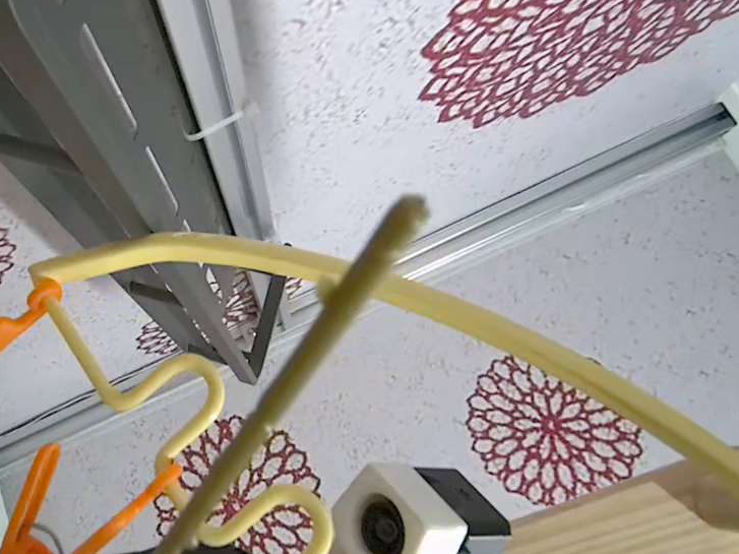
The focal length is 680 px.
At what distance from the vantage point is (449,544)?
0.783ft

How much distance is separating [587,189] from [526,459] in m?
0.294

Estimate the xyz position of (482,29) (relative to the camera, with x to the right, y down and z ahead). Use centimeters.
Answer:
(6.3, -14.9, 50.0)

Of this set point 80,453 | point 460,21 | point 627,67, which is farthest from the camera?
point 80,453

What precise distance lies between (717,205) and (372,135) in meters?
0.517

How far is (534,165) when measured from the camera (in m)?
0.821

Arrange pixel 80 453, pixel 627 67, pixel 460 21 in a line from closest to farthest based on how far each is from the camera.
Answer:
1. pixel 460 21
2. pixel 627 67
3. pixel 80 453

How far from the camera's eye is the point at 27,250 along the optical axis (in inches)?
17.55

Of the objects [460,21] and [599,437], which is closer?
[460,21]

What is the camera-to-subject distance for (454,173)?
2.381ft

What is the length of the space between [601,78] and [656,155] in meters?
0.261

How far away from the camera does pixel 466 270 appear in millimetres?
907

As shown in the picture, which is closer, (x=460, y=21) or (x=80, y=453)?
(x=460, y=21)

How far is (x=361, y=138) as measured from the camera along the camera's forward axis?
556 millimetres

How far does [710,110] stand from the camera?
93.2 cm

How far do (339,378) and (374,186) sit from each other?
291mm

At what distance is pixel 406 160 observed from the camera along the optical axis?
2.073 feet

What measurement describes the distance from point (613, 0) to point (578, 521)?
1.117 feet

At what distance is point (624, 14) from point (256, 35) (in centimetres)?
31.9

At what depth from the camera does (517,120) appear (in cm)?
68.3

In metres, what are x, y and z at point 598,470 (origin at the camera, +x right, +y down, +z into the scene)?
(0.225, 0.197, 0.854)

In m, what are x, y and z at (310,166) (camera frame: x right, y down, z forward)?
(-0.049, -0.080, 0.549)

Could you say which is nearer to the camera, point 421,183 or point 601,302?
point 421,183
